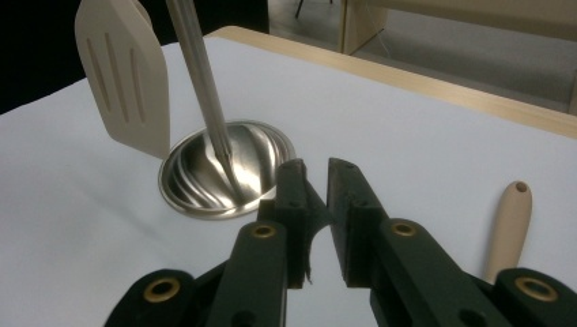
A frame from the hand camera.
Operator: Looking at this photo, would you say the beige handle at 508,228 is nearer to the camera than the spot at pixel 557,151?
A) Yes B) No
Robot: A)
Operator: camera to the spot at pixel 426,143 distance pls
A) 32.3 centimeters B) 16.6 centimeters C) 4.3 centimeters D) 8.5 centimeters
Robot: A)
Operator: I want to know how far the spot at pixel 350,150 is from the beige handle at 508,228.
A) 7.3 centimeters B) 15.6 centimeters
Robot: B)
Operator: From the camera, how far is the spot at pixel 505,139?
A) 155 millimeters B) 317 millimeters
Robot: B)
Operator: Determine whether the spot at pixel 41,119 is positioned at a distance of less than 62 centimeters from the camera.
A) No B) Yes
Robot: B)
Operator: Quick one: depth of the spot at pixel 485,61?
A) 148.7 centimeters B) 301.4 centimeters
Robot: A)
